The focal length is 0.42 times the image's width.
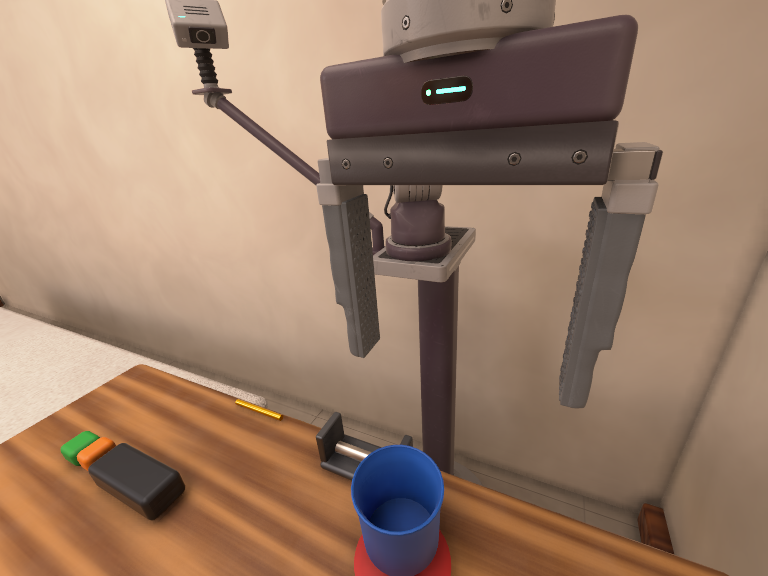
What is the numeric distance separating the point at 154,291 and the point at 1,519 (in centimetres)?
165.2

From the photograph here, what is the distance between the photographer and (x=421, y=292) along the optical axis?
2.670 ft

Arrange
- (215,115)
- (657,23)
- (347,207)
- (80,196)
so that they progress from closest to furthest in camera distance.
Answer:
(347,207)
(657,23)
(215,115)
(80,196)

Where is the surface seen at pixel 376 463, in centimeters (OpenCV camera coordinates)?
(-0.8, 19.7, 38.3)

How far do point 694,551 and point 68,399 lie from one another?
168.6cm

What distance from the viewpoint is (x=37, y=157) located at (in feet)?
6.008

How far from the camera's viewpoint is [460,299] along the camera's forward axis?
1.083 metres

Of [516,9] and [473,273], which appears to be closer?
[516,9]

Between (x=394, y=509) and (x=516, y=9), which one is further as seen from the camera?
(x=394, y=509)

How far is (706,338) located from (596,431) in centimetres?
41.8

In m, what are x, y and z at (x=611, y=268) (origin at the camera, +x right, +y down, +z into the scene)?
(0.089, -0.008, 0.134)

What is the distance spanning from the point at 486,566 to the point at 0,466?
70.8cm

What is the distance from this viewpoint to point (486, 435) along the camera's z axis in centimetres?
126.8

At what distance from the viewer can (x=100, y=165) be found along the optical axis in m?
1.617

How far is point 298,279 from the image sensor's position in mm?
1358

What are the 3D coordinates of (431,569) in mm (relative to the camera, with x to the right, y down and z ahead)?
(49, 292, 354)

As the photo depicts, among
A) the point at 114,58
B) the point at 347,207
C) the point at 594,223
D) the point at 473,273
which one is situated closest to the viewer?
the point at 594,223

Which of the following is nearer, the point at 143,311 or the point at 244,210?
the point at 244,210

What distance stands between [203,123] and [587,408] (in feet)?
5.314

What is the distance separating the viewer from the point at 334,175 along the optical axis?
0.518ft

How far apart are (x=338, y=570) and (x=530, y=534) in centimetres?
21.5

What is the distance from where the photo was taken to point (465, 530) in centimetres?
39.1

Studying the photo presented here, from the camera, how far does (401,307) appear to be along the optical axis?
47.08 inches
